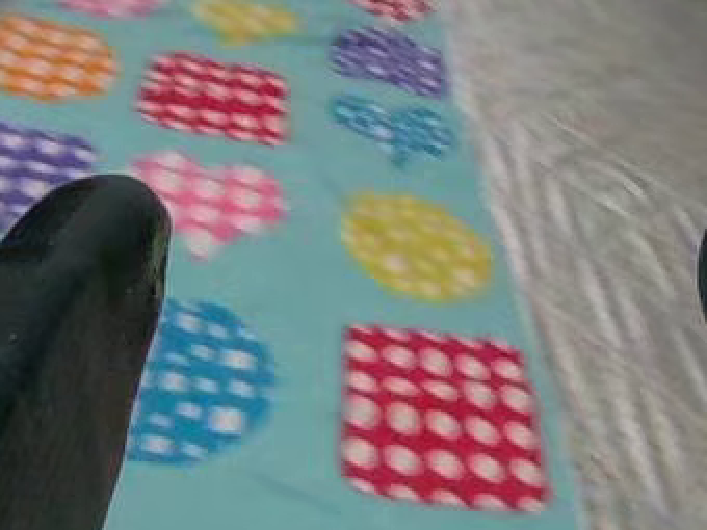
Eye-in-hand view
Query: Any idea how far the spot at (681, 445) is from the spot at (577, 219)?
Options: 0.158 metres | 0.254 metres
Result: 0.254 metres
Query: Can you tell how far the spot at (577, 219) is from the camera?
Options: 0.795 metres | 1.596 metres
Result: 0.795 metres
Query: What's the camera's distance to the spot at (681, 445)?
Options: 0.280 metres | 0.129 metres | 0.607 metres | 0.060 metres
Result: 0.607 metres
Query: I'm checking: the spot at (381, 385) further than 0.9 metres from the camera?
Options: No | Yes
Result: No
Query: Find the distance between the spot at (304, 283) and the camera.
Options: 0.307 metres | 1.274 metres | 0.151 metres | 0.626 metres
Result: 0.626 metres
